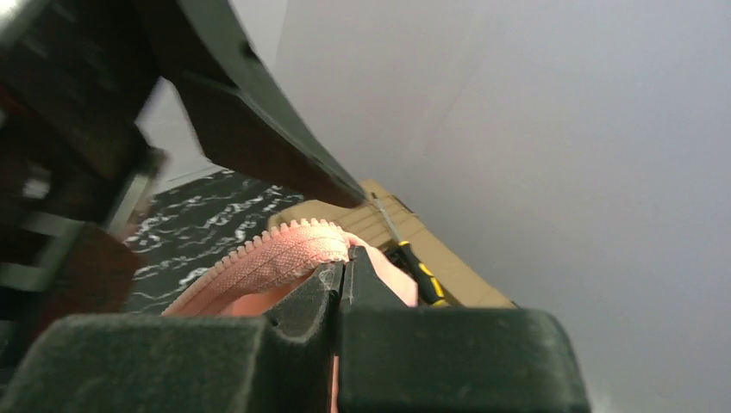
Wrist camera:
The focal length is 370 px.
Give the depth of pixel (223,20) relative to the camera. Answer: Roughly 0.111 metres.
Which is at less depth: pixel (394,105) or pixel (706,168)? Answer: Pixel (706,168).
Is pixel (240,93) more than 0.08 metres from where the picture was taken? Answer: Yes.
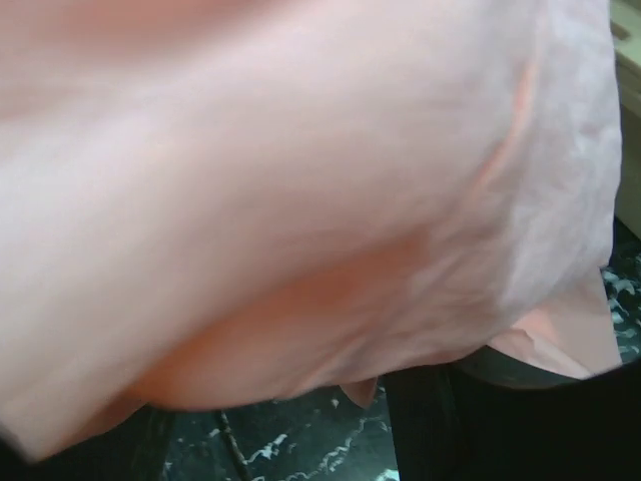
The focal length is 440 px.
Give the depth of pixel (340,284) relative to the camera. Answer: Roughly 0.062 metres.
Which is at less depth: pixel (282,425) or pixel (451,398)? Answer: Pixel (451,398).
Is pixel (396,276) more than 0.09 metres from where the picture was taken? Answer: No.
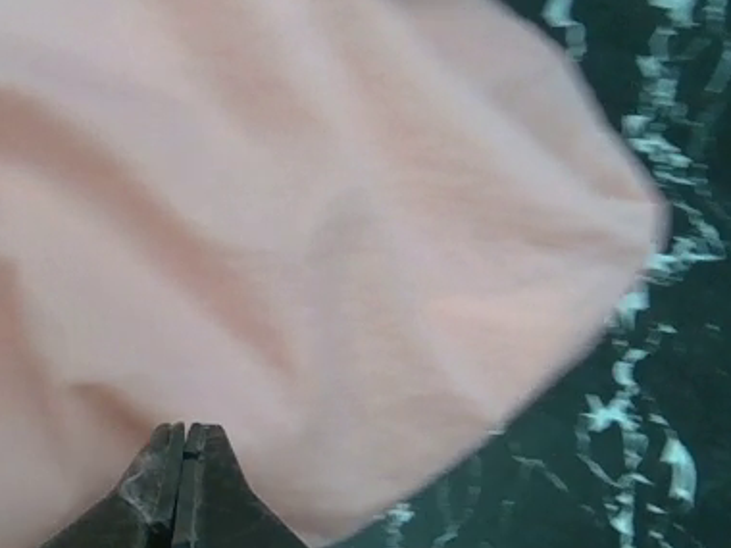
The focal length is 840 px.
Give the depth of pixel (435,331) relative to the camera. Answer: Roughly 0.210 metres.
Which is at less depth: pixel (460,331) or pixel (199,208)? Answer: Pixel (199,208).
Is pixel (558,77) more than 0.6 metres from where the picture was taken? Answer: No.
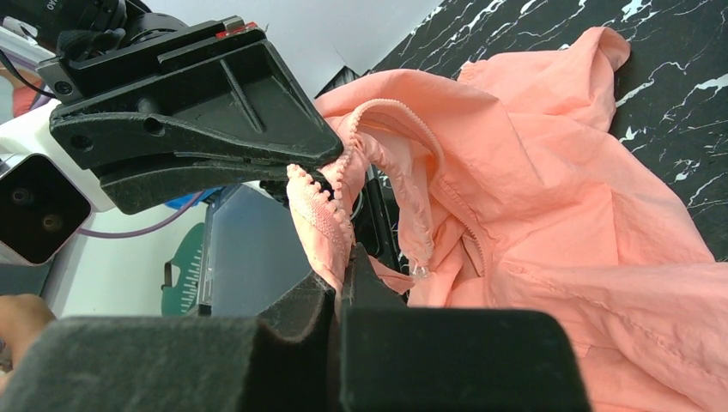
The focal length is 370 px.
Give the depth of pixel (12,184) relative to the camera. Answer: Roughly 0.165 metres.
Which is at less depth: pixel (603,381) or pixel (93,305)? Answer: Pixel (603,381).
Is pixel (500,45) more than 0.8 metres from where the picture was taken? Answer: No.
